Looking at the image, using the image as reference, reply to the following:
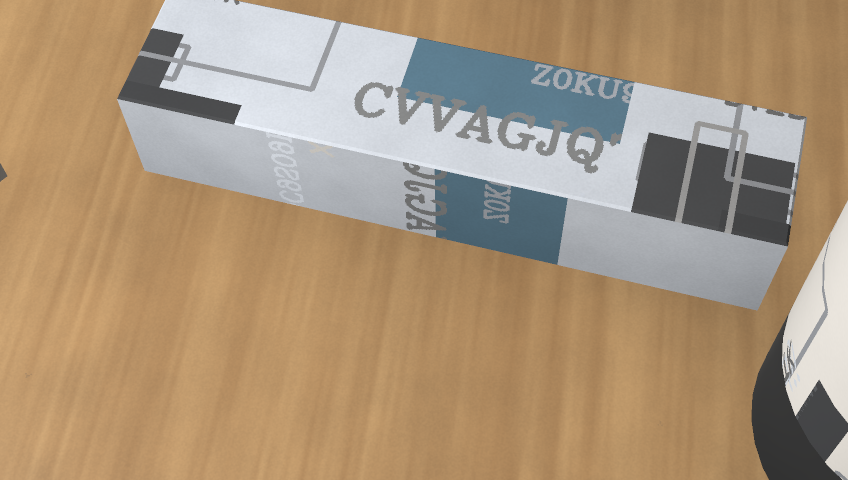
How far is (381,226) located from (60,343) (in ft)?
0.353

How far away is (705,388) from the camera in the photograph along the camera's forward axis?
37.6 cm

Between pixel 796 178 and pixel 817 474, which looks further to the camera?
pixel 796 178

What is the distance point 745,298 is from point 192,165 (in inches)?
7.14

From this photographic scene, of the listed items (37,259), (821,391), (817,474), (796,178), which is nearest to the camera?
(821,391)

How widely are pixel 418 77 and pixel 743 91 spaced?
12.2cm

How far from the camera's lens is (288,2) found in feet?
1.494

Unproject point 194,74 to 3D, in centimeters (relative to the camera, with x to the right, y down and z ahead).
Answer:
(-7.1, -5.1, 38.7)

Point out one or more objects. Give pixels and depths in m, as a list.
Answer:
- box [469, 146]: 0.371 m

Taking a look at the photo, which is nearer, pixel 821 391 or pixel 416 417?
pixel 821 391

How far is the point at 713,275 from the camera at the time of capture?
0.378 metres

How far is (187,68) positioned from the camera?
0.388m

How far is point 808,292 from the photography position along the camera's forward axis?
0.316m

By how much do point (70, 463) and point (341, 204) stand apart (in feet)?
0.378

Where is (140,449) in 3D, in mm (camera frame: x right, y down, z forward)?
(-84, 62, 370)

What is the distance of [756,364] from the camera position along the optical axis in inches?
14.97

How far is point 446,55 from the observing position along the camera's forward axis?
0.389 metres

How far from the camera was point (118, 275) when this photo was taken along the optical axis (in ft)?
1.311
